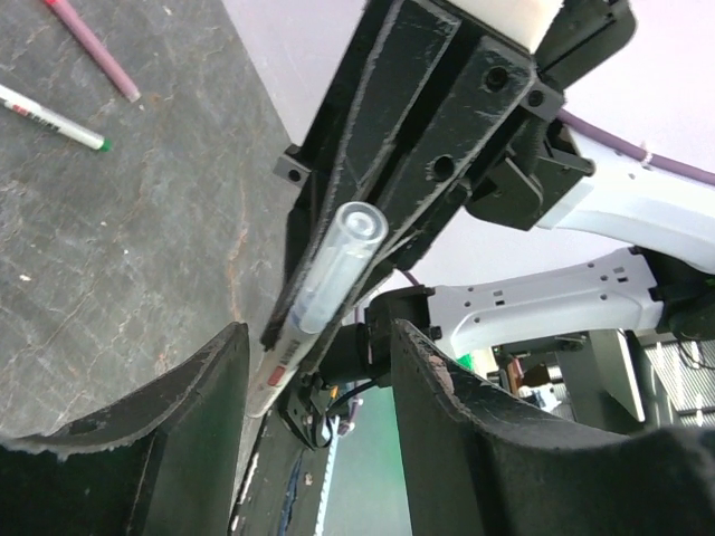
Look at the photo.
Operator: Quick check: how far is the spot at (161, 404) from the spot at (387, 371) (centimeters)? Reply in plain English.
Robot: Going straight from the spot at (161, 404) to the spot at (387, 371) covers 41.7 centimeters.
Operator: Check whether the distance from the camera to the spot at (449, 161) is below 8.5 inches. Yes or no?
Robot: Yes.
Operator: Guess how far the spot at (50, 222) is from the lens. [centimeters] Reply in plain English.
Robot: The spot at (50, 222) has a depth from the camera of 27.3 centimeters.
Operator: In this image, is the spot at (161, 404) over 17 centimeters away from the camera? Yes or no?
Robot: No.
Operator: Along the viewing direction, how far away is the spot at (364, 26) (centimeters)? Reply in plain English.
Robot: The depth of the spot at (364, 26) is 16.8 centimeters.
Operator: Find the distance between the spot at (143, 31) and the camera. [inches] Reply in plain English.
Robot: Measured from the camera, the spot at (143, 31) is 16.2 inches away.
